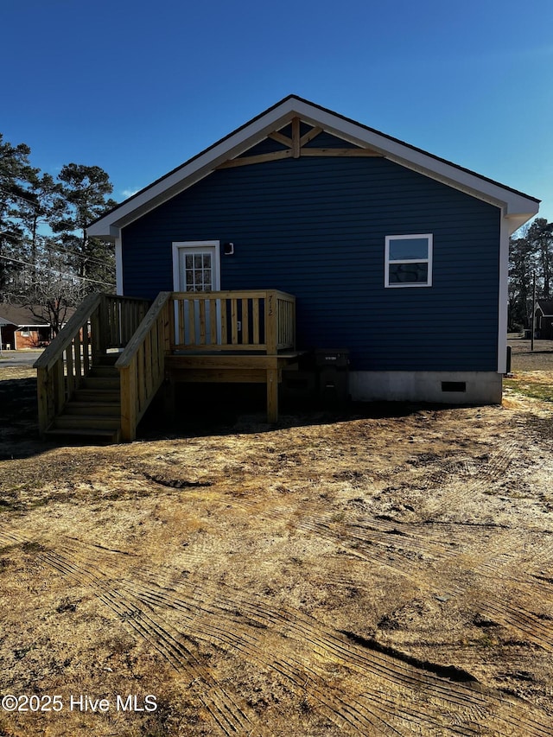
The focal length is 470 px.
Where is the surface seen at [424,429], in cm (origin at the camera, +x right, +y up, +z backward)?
(224, -93, -717)

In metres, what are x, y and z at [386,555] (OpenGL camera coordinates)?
(0.72, -1.22, -3.10)

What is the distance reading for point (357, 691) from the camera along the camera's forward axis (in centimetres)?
189

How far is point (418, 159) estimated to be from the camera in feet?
28.5

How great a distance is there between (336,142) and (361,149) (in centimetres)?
52

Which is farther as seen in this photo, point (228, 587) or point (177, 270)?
point (177, 270)

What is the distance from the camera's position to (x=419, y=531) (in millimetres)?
3486

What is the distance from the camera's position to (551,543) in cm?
322

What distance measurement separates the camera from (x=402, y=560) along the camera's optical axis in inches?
119

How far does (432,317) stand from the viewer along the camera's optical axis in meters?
9.21

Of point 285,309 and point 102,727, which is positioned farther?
point 285,309

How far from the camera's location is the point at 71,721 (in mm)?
1754

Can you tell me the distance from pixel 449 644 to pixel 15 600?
2.25 metres

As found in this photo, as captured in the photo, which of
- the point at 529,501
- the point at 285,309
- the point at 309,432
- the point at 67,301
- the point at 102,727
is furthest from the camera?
the point at 67,301

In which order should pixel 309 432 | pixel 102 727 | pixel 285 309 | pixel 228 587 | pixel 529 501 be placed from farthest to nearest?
1. pixel 285 309
2. pixel 309 432
3. pixel 529 501
4. pixel 228 587
5. pixel 102 727

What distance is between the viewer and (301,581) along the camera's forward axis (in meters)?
2.77

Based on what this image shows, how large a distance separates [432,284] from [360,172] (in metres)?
2.61

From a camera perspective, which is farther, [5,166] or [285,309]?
[5,166]

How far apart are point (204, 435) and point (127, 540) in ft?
12.0

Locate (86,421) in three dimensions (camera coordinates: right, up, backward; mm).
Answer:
(-2677, -744, -6703)

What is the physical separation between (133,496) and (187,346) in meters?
3.75

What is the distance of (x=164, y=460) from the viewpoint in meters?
5.57

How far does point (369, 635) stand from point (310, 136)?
9209 mm
